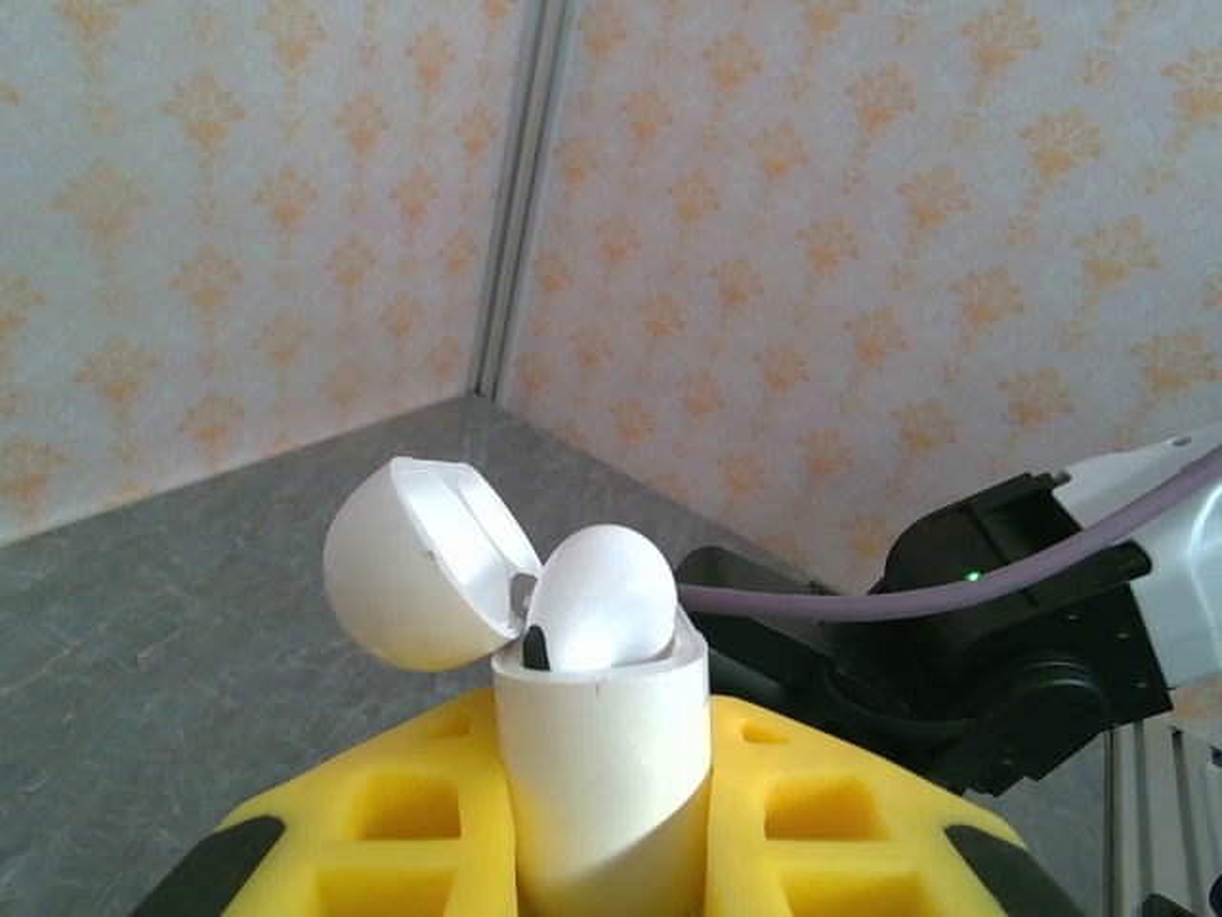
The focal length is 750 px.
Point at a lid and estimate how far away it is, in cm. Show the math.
Pixel: (426, 549)
Opposite edges: (341, 623), (508, 512)
Apparent size = √((508 − 341)² + (623 − 512)²) = 201 px
True size ≈ 2.5 cm
Depth = focal length × true size ÷ apparent size = 750 × 2.5 ÷ 201 = 9.3 cm
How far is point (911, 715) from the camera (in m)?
0.25
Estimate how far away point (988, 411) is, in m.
0.65
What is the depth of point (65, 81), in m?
0.46
